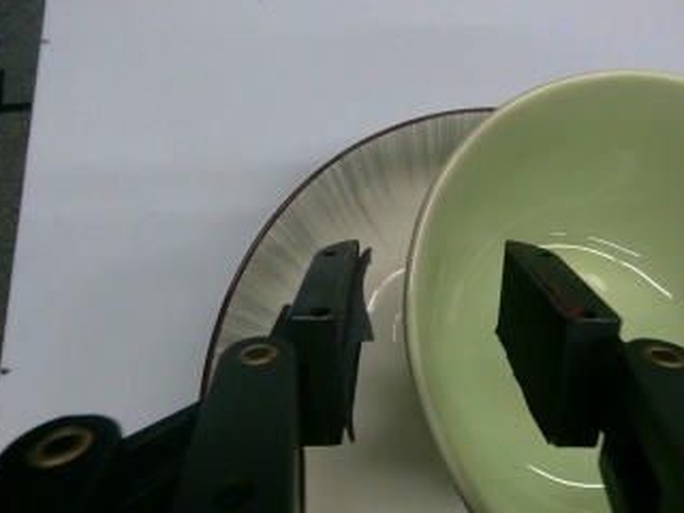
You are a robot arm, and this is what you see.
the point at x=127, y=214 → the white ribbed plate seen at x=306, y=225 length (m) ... 0.07
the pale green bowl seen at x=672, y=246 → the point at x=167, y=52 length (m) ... 0.19
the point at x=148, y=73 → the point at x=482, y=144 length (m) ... 0.14
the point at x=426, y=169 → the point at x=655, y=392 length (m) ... 0.11
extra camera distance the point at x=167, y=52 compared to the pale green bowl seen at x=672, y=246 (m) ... 0.06
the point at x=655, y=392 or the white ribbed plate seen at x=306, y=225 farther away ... white ribbed plate seen at x=306, y=225
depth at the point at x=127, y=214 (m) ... 0.17
